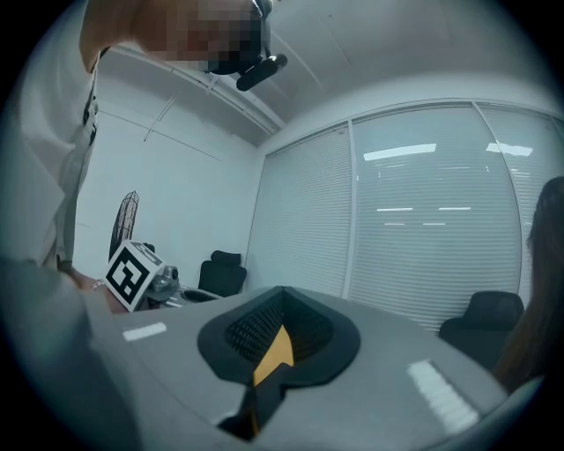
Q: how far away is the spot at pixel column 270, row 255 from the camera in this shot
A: Maybe 48.8 in.
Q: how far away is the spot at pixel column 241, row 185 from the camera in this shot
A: Maybe 68.5 in.
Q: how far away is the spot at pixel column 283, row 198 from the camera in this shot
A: Maybe 51.2 in.
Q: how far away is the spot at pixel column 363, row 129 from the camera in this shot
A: Maybe 33.6 in.
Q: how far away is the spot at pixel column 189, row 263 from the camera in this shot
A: Maybe 50.6 in.
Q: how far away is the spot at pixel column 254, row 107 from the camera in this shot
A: Maybe 55.3 in.
